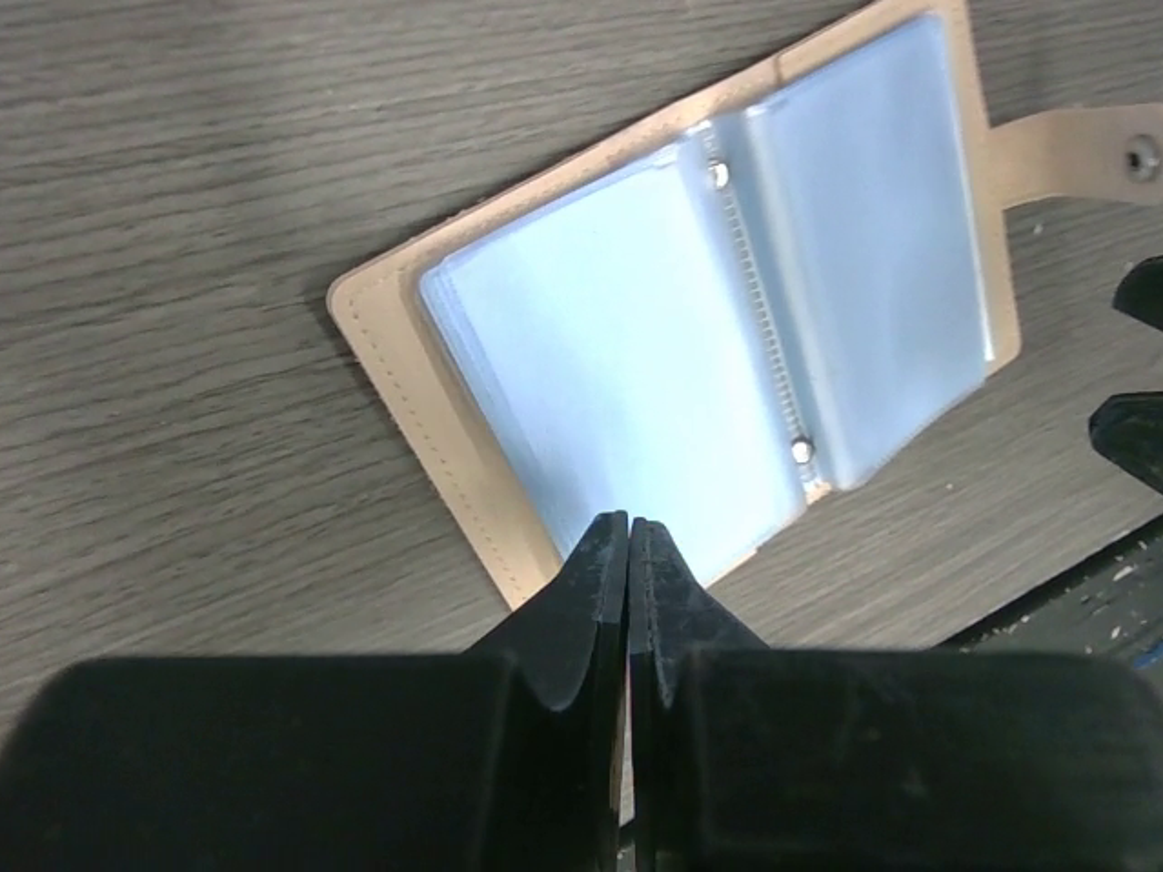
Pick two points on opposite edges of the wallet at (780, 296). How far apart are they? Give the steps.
Actual size ≈ 16.7 cm
Endpoints: (432, 478), (1151, 104)
Apparent size = √((1151 - 432)² + (478 - 104)²) = 810 px
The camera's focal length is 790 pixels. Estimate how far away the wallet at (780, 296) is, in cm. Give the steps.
Distance from the camera = focal length × actual size / apparent size = 790 × 16.7 / 810 = 16.3 cm
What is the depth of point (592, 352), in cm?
15.2
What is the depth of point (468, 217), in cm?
14.1
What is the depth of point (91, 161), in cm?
11.6
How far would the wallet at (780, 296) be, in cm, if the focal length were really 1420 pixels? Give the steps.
Distance from the camera = focal length × actual size / apparent size = 1420 × 16.7 / 810 = 29.3 cm
